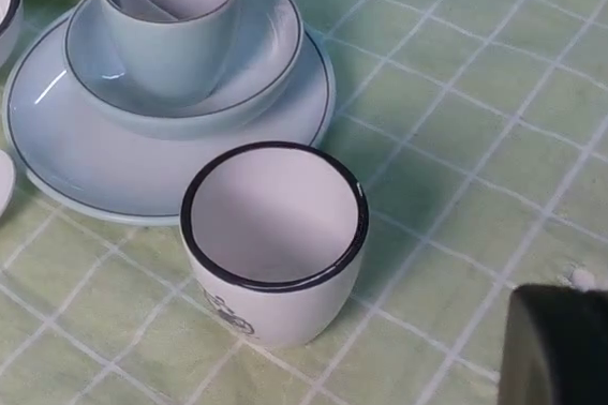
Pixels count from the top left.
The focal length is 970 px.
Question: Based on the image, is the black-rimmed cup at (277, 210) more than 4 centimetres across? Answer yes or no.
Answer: Yes.

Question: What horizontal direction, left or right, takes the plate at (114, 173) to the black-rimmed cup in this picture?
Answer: Right.

